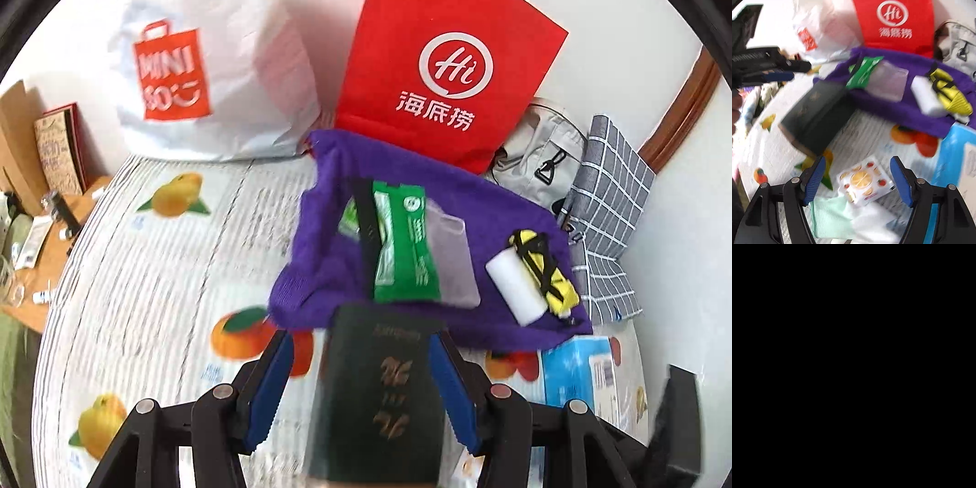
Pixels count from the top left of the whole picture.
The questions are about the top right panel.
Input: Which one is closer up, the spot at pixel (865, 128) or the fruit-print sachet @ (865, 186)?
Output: the fruit-print sachet @ (865, 186)
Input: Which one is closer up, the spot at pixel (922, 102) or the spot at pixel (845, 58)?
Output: the spot at pixel (922, 102)
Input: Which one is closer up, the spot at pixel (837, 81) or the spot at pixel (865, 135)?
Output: the spot at pixel (865, 135)
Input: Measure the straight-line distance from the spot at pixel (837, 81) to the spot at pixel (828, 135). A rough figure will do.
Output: about 140 millimeters
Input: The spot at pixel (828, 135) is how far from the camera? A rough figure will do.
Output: about 182 millimeters
